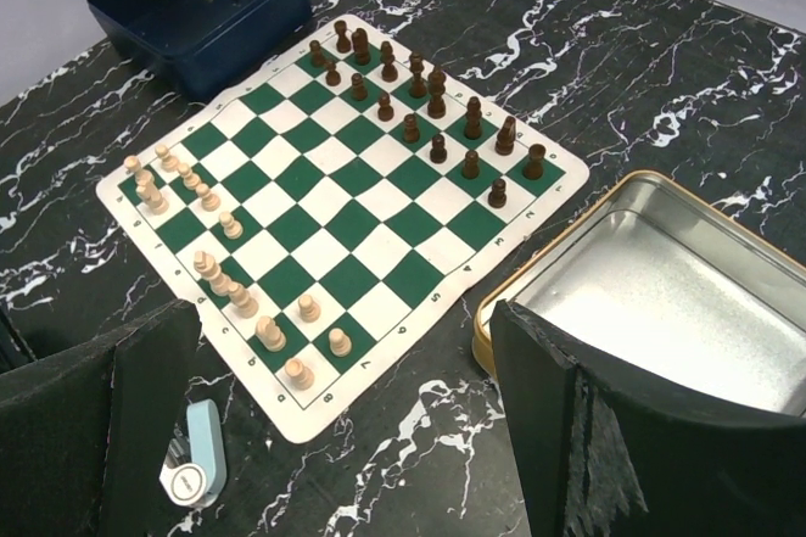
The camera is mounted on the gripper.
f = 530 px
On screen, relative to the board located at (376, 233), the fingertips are lower.
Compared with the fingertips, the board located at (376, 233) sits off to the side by 0.7 in right.
